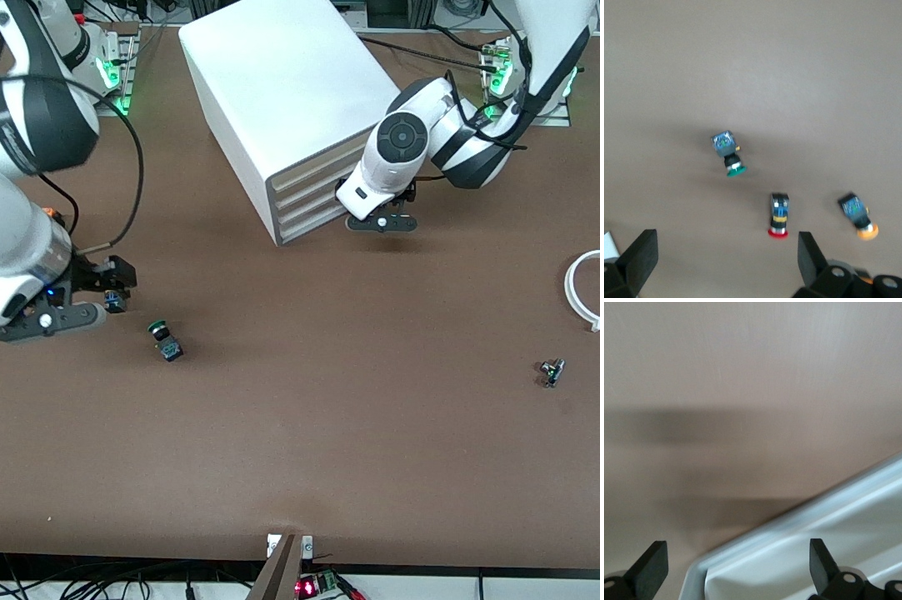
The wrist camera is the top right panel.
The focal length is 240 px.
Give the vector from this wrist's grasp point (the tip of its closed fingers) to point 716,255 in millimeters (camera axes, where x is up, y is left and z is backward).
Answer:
(-155, 57, -315)

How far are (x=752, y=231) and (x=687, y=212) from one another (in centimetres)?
13.2

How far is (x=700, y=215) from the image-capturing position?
0.46m

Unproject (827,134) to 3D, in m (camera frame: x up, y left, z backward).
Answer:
(0.027, -0.135, -0.438)

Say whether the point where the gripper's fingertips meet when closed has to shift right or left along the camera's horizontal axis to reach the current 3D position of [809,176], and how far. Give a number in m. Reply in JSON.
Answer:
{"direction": "right", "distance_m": 0.120}

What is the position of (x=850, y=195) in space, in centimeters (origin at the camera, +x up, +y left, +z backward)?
(-8.6, -18.0, -44.6)

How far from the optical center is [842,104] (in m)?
0.43

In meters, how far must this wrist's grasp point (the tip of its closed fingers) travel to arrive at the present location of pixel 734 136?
0.29

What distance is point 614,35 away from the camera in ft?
1.35

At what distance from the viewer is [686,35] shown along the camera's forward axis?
0.41 m

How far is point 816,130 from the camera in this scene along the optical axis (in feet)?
1.43

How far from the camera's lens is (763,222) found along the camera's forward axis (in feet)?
1.53

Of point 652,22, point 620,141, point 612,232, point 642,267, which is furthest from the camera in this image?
point 612,232

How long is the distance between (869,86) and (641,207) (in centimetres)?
47.8

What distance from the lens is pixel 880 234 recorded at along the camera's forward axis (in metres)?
0.47

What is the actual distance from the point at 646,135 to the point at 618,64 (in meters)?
0.13

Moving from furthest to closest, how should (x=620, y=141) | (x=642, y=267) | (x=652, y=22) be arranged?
(x=620, y=141) > (x=652, y=22) > (x=642, y=267)

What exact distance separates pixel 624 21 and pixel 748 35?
21.6 centimetres

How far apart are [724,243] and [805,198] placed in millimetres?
184

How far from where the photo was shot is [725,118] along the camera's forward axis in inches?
17.09

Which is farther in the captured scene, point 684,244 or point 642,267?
point 684,244

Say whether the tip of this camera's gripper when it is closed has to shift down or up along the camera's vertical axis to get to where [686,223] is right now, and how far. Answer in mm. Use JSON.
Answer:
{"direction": "down", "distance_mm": 87}

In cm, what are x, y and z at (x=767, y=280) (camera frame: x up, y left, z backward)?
(-26.8, -2.8, -48.7)

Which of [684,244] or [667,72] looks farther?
[684,244]

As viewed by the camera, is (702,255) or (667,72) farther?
(702,255)

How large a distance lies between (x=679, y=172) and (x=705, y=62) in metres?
0.21

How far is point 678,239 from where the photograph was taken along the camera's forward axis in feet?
1.55
